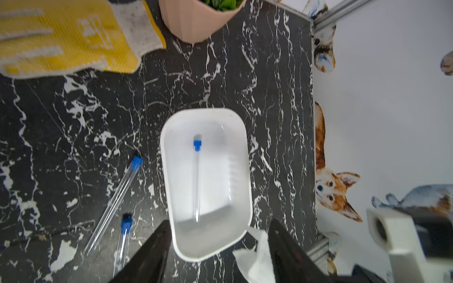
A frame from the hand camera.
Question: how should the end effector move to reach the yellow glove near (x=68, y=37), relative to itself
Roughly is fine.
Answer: left: 22 centimeters, then up: 11 centimeters, then forward: 20 centimeters

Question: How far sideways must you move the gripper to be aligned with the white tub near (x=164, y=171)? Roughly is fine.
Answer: left: 9 centimeters

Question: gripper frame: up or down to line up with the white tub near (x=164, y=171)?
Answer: down

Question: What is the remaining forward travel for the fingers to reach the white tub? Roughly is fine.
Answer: 13 centimeters

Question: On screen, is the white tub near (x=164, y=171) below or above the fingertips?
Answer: above

